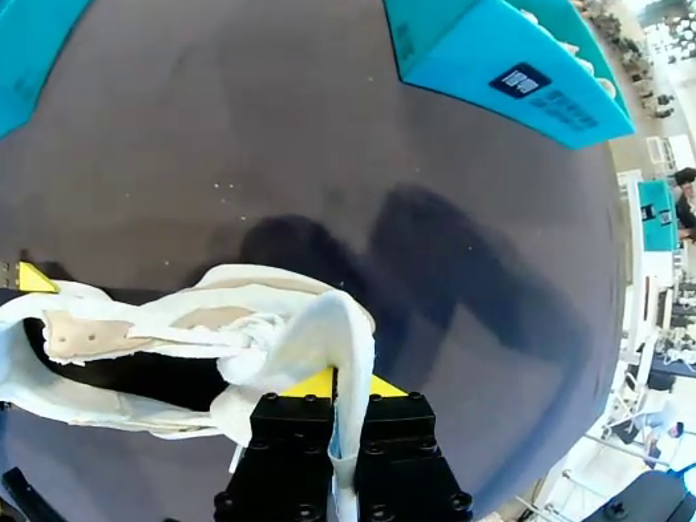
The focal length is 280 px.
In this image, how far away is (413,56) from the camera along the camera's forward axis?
0.206 m

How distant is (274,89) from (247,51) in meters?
0.055

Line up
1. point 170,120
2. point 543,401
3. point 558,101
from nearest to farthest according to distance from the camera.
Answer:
1. point 170,120
2. point 558,101
3. point 543,401

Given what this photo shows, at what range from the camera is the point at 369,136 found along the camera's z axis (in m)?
0.224

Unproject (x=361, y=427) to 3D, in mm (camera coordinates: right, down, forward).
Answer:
(4, 50, 74)

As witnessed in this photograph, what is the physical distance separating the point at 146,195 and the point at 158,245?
4.0 cm

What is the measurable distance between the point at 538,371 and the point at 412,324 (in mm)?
239

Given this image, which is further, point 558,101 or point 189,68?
point 558,101

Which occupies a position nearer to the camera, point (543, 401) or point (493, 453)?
point (493, 453)

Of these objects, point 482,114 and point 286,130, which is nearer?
point 286,130

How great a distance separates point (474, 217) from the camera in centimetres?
25.8

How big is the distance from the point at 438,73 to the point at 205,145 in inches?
8.63

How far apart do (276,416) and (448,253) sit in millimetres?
215

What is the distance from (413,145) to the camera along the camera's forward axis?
0.237 m

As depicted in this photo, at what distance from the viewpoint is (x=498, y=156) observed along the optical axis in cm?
27.3

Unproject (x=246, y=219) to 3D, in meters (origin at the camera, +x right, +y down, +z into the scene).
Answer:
(-0.074, -0.030, 0.194)

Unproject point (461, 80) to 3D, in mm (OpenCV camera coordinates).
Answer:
(113, -180, 220)

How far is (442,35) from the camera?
0.162 meters

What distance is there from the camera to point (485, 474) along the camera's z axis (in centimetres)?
27.7

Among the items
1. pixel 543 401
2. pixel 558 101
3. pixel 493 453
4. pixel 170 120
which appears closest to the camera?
pixel 170 120

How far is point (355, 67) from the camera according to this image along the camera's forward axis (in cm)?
22.0

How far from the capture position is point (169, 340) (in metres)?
0.131

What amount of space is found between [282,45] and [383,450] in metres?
0.296
